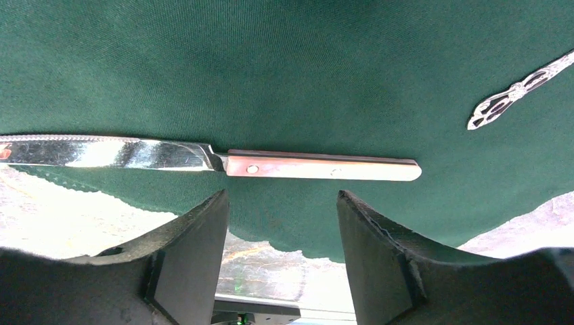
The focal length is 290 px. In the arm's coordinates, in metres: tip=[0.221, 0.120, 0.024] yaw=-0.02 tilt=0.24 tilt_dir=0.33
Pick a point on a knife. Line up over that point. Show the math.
Knife: at (82, 152)
Going straight down, the gripper lands at: (278, 180)
Gap right in the picture ≈ -0.082 m
Gap up in the picture ≈ 0.036 m
Picture right, in the arm's axes = (cos(yaw), sin(yaw)) = (cos(-0.02), sin(-0.02)) = (1.000, -0.020)
Picture up, in the arm's axes = (-sin(yaw), cos(yaw)) = (0.020, 1.000)
Move = gap right · picture right + gap up · picture up = -0.082 · (1.000, -0.020) + 0.036 · (0.020, 1.000) = (-0.081, 0.038) m
New position = tip + move = (0.221, 0.120) + (-0.081, 0.038) = (0.140, 0.158) m
Distance to move = √((-0.081)² + 0.038²) = 0.089 m
Lined up before the move (within 0.02 m)? 0.089 ≥ 0.02, so no
